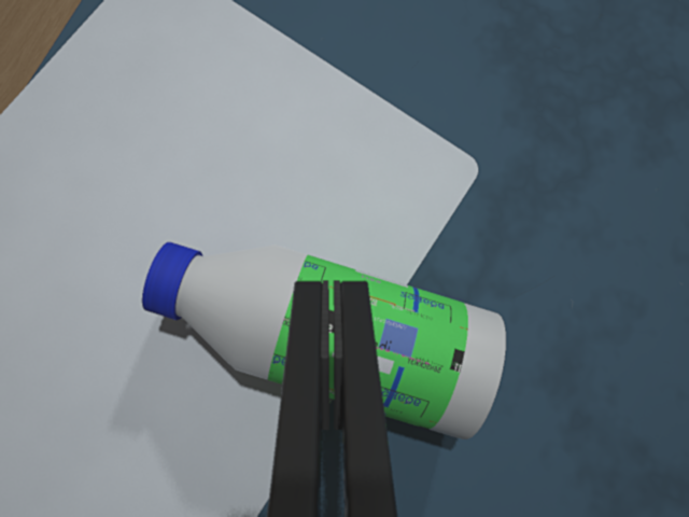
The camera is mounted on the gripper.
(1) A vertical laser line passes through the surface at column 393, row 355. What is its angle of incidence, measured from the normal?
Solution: 11°
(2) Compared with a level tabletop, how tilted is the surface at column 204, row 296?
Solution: 29°
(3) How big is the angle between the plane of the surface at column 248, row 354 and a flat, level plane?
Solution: 47°
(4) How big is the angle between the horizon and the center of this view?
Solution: 78°
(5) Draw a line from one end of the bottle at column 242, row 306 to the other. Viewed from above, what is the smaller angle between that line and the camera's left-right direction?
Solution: 17°
